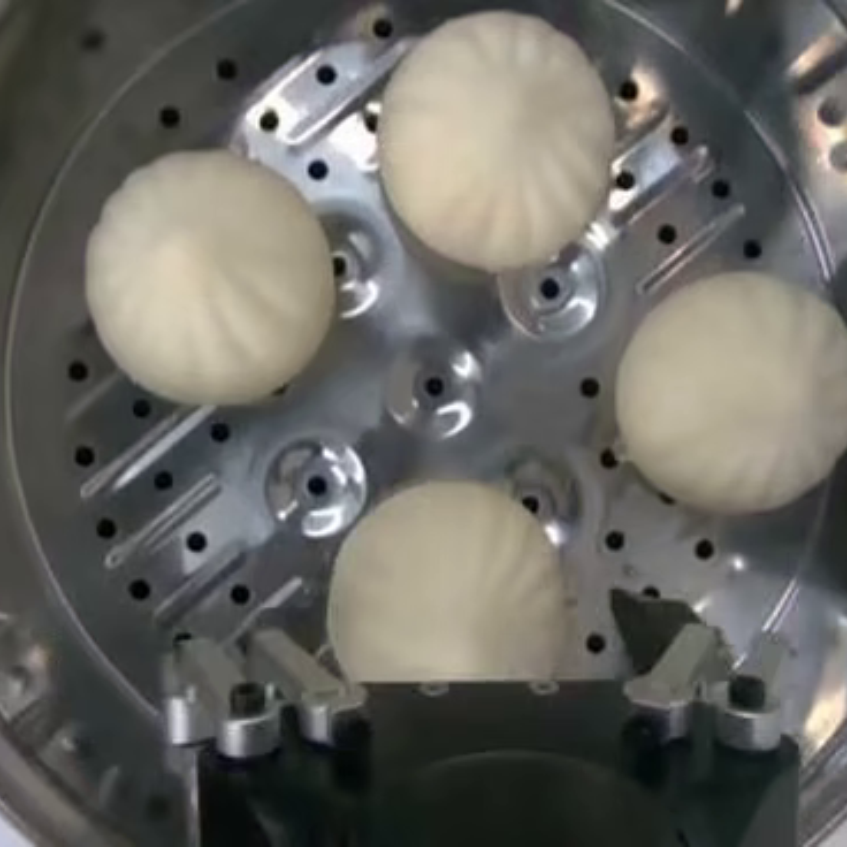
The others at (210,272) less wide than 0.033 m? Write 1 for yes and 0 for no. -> 0
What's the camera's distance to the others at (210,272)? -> The camera is 21 cm from the others at (210,272).
